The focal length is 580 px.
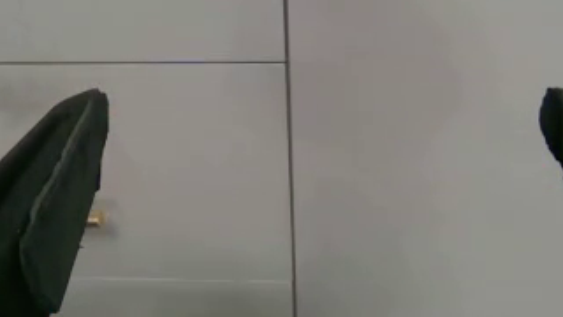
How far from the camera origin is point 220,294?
1.692ft

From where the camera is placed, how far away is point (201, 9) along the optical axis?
1.007 ft

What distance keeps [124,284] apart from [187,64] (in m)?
0.250

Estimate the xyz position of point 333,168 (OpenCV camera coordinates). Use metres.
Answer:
(0.036, 0.006, 0.397)

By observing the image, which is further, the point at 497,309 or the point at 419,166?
the point at 497,309

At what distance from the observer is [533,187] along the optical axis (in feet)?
1.352

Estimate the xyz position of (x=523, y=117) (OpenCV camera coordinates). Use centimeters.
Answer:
(15.4, -2.6, 36.2)

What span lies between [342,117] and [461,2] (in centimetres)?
10.2

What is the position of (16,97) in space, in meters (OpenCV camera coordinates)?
(-0.164, -0.038, 0.354)

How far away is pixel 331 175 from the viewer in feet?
1.321

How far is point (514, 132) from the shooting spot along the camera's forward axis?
373mm

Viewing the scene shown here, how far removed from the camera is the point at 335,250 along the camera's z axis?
1.531 feet

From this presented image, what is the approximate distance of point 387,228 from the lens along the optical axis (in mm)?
446

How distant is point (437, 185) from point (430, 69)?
0.106 m

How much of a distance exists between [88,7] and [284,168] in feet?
0.539

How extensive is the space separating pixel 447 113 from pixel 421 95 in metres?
0.023

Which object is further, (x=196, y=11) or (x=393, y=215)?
(x=393, y=215)

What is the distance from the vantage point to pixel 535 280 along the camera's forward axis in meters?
0.501

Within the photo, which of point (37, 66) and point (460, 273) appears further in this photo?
point (460, 273)

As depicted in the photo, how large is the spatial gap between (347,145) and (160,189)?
0.451 feet

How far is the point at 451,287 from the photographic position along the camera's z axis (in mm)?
506
